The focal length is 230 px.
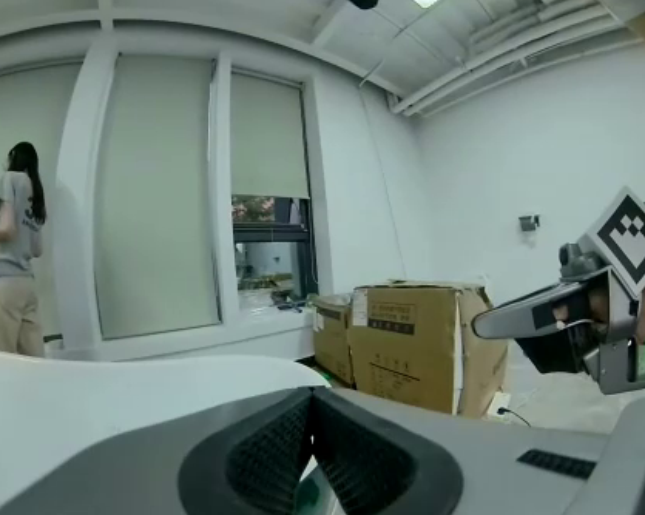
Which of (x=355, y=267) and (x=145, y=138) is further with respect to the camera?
(x=355, y=267)

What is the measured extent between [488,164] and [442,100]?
971mm

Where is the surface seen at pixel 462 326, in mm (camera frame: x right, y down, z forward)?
(511, 243, 761)

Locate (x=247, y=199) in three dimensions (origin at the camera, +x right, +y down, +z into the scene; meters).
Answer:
(-0.595, -0.470, 1.789)

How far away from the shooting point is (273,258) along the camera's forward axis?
1.933 metres

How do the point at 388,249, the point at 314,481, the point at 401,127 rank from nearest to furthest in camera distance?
the point at 314,481, the point at 388,249, the point at 401,127

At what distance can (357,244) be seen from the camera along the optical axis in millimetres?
2056

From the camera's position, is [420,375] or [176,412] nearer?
[176,412]

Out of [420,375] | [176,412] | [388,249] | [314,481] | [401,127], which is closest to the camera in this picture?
[314,481]

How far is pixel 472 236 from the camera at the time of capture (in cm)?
230.1

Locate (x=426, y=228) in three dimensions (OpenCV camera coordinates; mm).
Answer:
(1221, -343, 2624)

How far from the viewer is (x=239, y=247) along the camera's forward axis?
5.801ft

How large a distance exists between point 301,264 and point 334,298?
60.3cm

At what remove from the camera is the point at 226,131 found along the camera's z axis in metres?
1.491

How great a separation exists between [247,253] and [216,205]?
48.9cm

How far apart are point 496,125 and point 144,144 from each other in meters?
3.168

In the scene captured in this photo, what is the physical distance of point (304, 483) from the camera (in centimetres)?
23.0

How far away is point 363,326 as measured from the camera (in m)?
1.096

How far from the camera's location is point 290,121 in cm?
200.2

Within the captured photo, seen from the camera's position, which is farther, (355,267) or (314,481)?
(355,267)

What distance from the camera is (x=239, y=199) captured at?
5.739ft

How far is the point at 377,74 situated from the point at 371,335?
2666mm

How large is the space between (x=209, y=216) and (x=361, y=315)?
1.216 metres
